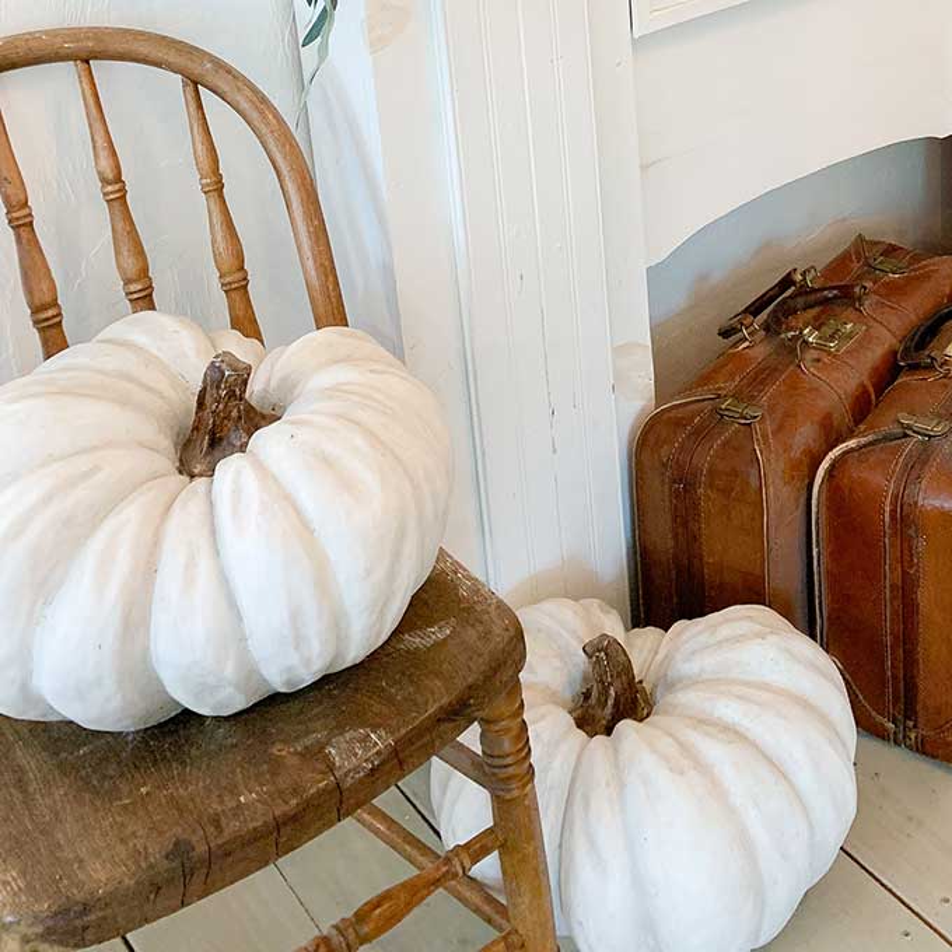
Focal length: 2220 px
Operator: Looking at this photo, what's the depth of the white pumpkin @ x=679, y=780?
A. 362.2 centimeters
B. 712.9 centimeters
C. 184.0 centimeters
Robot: C.
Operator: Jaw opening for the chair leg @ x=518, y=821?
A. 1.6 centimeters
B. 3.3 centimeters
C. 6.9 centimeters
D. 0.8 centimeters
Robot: B.
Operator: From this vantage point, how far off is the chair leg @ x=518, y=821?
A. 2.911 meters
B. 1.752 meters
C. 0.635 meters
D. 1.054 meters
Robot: B.
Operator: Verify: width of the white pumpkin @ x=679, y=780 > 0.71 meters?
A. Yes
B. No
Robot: B.
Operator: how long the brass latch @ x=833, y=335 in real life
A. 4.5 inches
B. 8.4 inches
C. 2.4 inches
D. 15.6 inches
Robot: C.
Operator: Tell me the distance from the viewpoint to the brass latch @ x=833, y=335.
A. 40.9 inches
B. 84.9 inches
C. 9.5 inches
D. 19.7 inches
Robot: B.
